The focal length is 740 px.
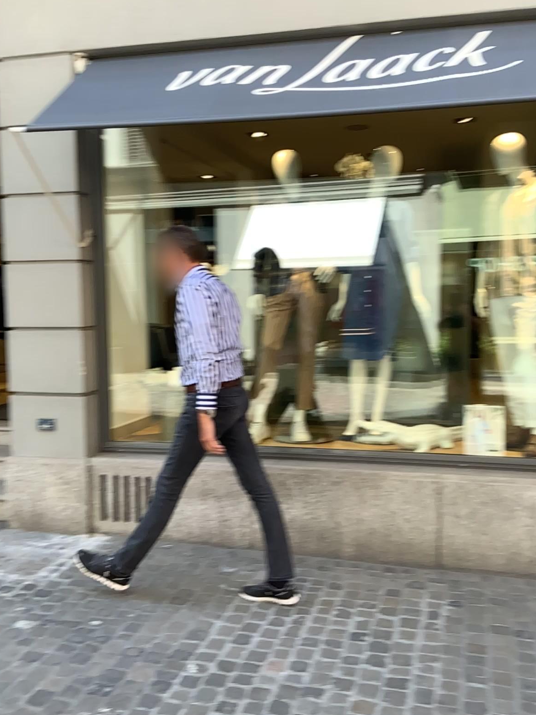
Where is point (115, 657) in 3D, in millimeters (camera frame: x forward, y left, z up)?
(3099, 634, -1250)

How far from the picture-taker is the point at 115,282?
16.4 ft

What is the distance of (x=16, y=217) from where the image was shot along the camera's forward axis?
4540 mm

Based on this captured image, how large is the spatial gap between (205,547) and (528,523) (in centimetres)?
179

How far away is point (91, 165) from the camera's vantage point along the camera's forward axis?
15.0 ft

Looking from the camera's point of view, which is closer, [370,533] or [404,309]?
[370,533]

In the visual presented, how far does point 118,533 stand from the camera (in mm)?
4481

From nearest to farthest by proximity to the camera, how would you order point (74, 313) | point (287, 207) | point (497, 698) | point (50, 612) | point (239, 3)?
point (497, 698) → point (50, 612) → point (239, 3) → point (74, 313) → point (287, 207)

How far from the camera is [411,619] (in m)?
3.40

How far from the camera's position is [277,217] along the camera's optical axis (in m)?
4.90

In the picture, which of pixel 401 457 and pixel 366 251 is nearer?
pixel 401 457

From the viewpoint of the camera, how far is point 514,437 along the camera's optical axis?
4.38 meters

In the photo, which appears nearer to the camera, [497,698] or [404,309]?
[497,698]

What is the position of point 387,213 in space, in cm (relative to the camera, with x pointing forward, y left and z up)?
(456, -74, 90)

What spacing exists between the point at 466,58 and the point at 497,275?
134 centimetres

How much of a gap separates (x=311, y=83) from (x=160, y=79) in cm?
92

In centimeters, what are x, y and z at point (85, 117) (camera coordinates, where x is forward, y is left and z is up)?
(393, 97, 128)

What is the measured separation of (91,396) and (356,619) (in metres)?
2.15

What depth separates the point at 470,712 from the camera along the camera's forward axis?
269 cm

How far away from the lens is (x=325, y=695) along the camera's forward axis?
280 centimetres

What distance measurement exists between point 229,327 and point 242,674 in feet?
4.86

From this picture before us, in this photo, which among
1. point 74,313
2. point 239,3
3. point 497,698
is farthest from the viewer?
point 74,313

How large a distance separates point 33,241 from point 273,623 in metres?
2.67
